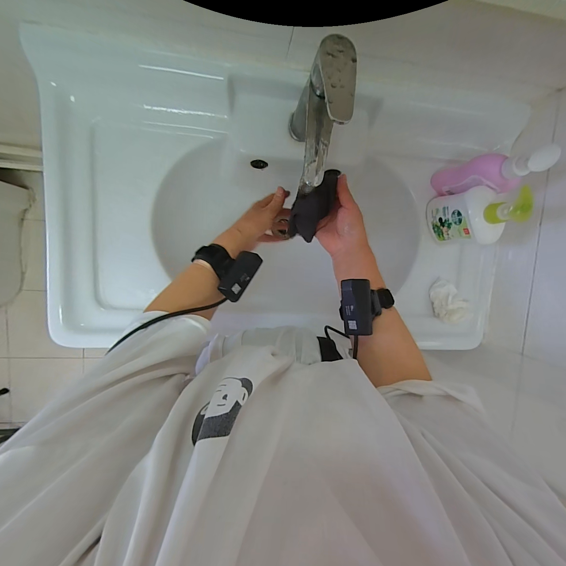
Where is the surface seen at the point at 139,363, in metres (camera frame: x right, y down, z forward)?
(-0.127, 0.071, 0.241)

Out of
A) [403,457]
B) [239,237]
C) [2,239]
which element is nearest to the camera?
[403,457]

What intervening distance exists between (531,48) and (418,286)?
422 mm

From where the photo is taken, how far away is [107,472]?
161 mm

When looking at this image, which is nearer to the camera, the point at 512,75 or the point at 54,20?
the point at 54,20

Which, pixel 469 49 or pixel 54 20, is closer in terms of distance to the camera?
pixel 54 20

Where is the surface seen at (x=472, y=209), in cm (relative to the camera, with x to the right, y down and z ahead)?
(29.5, -11.4, 42.4)

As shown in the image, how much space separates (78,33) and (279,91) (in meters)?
0.282

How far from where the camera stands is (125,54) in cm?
39.6

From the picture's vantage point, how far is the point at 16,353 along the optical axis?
117.9 cm

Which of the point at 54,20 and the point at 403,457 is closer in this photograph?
the point at 403,457

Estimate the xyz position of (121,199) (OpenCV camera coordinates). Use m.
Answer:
(-0.270, -0.141, 0.459)

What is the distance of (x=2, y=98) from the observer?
83.5 centimetres

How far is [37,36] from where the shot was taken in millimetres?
360

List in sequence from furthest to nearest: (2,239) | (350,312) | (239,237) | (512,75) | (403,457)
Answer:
1. (2,239)
2. (512,75)
3. (239,237)
4. (350,312)
5. (403,457)

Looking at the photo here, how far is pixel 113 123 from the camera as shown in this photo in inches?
16.98

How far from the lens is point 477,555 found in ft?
0.506

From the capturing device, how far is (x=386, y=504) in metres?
0.170

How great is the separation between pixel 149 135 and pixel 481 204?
535 millimetres

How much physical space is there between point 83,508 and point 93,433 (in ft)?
0.165

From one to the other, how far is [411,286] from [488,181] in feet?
0.788

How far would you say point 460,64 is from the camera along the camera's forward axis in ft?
1.567

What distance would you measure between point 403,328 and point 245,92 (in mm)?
431
